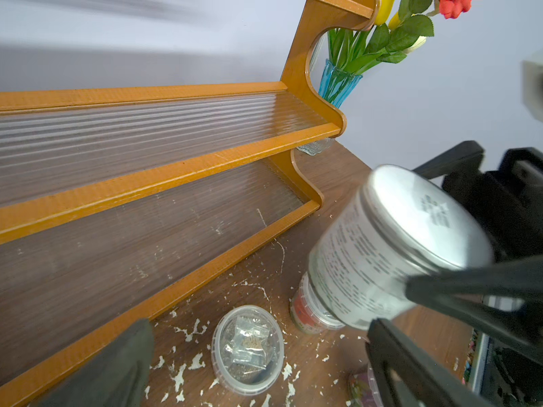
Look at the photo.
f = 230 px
To be in line with the red-labelled tin at x=307, y=311, the fingertips should slide 2.3 inches to the right.
The horizontal offset in the image from the tool tip to the white tin at x=387, y=247 is 3.0 inches to the right.
The approach depth from the fingertips to the white tin at x=387, y=247 is about 1.8 inches.
In the eye-in-hand camera, the up/down gap between the gripper's aim and the white tin at x=387, y=247 is 0.2 inches up.
Only counting the approach direction, the red-labelled tin at x=307, y=311 is forward of the fingertip plane by 4.7 inches.
